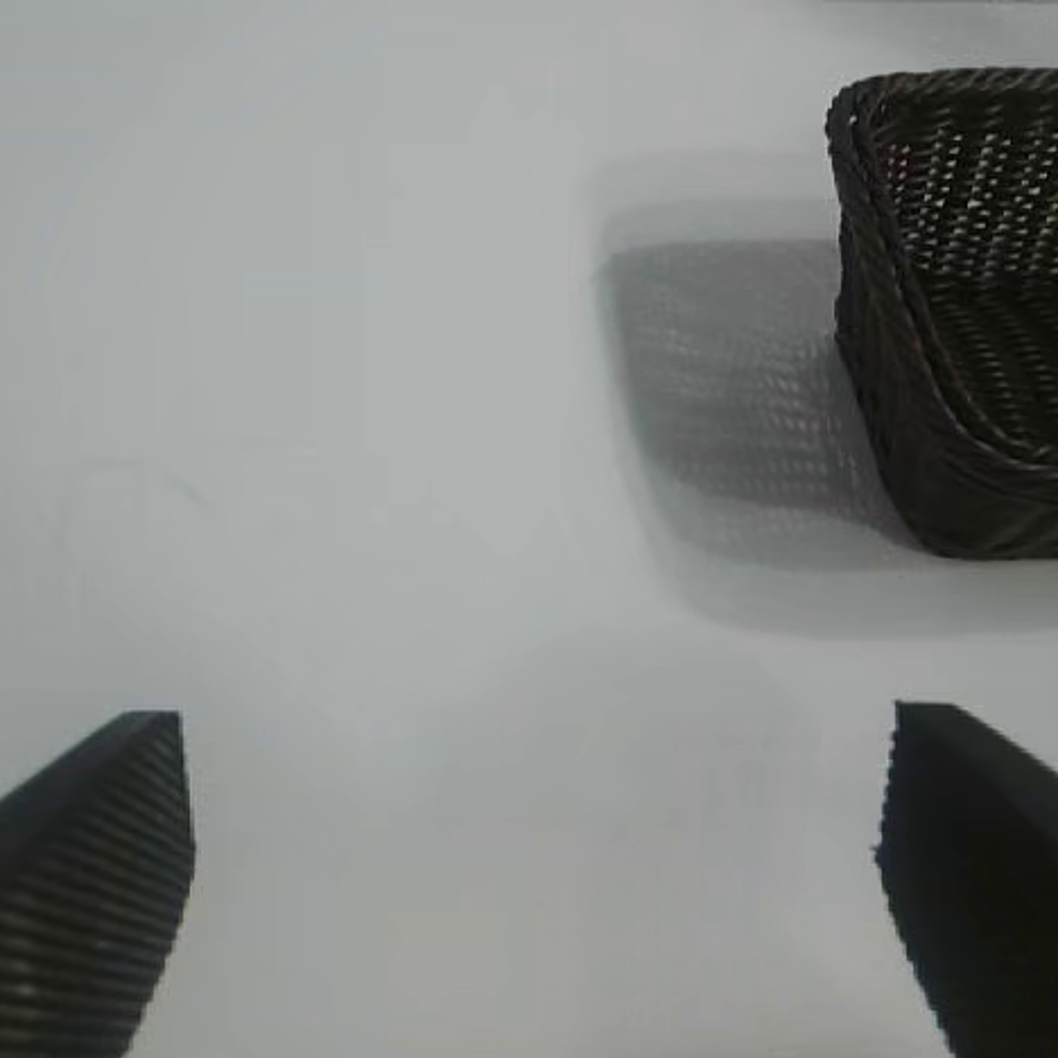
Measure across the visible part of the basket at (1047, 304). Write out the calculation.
Actual size ~ 19.2 cm
Opposite edges: (1042, 71), (1042, 557)
Size in pixels = 557 - 71 = 486 px
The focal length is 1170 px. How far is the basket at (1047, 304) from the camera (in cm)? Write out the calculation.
Distance = focal length * actual size / size in pixels = 1170 * 19.2 / 486 = 46.2 cm
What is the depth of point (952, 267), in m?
0.509
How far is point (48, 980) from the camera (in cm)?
9.0
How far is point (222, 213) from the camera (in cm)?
52.9
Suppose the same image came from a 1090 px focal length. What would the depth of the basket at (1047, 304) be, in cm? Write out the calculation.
Distance = focal length * actual size / size in pixels = 1090 * 19.2 / 486 = 43.1 cm
